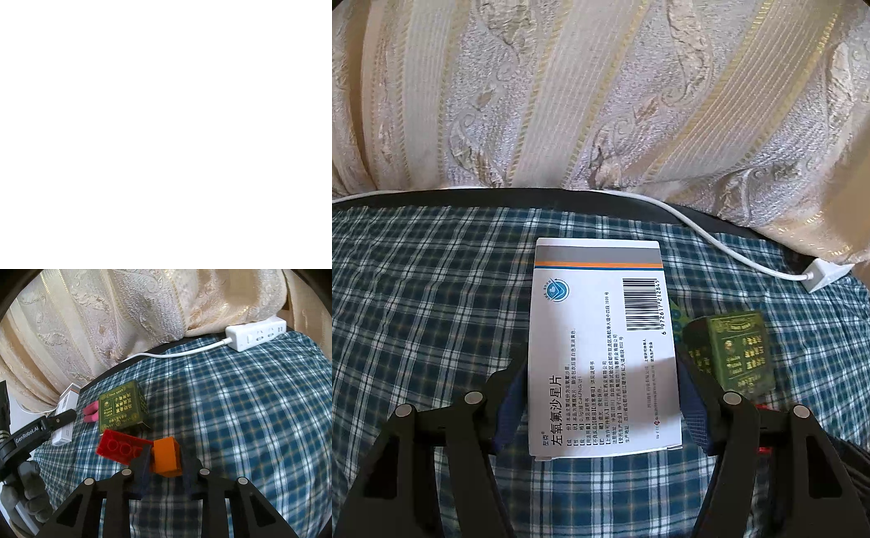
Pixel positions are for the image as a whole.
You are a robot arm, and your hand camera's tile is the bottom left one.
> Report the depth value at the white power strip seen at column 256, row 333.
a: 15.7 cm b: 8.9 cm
a
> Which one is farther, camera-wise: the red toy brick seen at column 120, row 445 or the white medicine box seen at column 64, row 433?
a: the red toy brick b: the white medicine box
b
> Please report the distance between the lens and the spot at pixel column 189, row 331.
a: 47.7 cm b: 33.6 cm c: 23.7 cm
c
